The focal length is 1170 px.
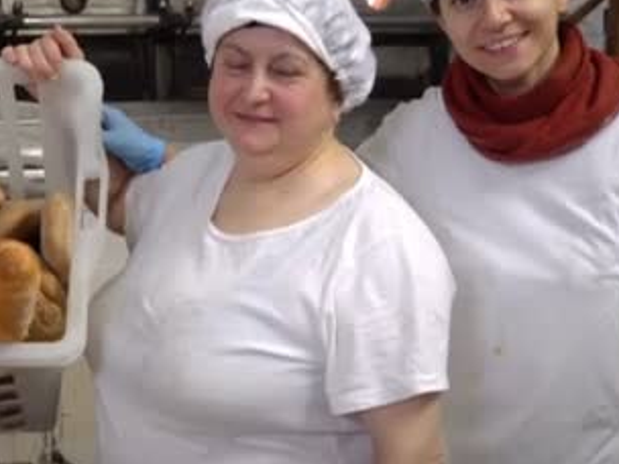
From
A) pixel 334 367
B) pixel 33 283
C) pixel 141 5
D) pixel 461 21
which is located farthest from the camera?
pixel 141 5

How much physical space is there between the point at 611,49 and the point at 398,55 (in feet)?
1.81

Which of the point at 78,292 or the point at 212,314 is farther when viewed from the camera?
the point at 212,314

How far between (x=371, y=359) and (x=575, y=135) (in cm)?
56

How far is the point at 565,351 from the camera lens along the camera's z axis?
5.36 ft

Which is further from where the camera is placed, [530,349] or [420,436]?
[530,349]

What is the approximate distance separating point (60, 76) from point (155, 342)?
1.03ft

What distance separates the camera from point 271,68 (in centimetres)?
128

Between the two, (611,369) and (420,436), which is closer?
(420,436)

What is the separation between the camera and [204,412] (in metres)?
1.24

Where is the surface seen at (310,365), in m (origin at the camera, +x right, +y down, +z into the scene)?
(0.00, 0.14, 1.24)

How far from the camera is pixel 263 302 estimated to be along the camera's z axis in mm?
1240

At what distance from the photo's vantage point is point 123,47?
114 inches

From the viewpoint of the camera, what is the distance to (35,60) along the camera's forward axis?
3.73 feet

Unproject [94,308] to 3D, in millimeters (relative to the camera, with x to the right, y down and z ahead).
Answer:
(-254, 91, 1367)

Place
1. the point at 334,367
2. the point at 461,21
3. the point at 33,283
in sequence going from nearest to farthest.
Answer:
the point at 33,283 < the point at 334,367 < the point at 461,21

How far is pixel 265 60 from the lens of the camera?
1271 mm

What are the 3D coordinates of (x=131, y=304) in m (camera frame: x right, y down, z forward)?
(-0.20, 0.08, 1.30)

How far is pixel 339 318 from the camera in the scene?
1.20 m

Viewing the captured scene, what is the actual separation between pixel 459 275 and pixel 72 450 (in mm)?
1505

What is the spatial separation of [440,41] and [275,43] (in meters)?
2.00

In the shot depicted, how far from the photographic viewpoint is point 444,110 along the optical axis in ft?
5.71

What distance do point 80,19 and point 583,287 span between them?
1552mm
